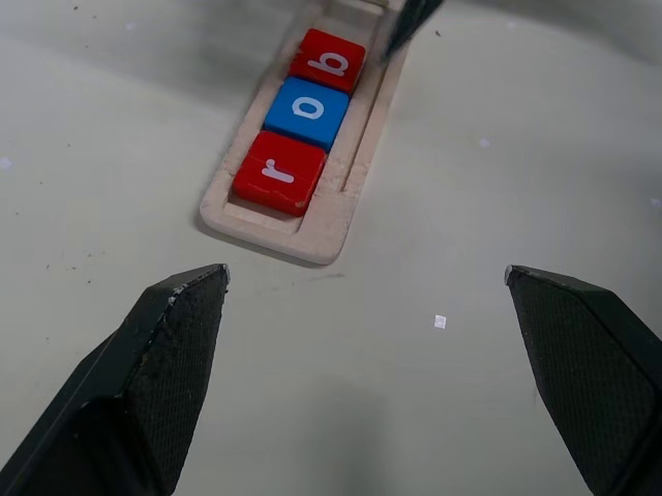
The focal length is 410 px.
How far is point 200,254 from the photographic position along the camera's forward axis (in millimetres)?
155

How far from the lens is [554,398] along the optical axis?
0.08m

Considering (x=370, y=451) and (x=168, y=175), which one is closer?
(x=370, y=451)

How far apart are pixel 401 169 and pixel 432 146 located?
0.070 feet

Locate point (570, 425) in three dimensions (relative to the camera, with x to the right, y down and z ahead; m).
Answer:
(0.046, 0.034, 0.077)

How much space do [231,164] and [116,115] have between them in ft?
0.18

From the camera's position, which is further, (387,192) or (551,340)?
(387,192)

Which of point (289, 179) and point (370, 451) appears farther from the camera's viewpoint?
point (289, 179)

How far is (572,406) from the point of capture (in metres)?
0.08

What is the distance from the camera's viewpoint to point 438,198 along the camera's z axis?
0.586ft

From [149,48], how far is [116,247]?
0.10 meters

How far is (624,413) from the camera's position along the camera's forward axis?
2.48 inches

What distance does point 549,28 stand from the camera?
23.4 centimetres

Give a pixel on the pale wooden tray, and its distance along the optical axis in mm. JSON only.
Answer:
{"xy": [310, 239], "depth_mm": 161}

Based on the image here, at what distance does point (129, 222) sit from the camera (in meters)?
0.16

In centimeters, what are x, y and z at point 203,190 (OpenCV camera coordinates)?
(-5.2, -2.4, 16.6)

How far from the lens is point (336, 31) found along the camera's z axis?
21.1cm

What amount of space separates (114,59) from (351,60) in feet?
0.36
